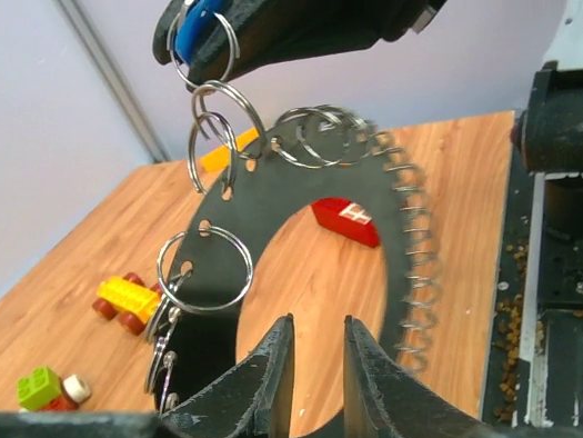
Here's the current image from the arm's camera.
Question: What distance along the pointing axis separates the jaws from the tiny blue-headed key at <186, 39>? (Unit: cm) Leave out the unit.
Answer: 3.5

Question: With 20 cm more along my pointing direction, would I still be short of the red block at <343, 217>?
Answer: yes

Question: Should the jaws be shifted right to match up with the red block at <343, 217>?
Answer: yes

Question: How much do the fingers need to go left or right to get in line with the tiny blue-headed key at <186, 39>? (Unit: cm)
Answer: left: 3.2

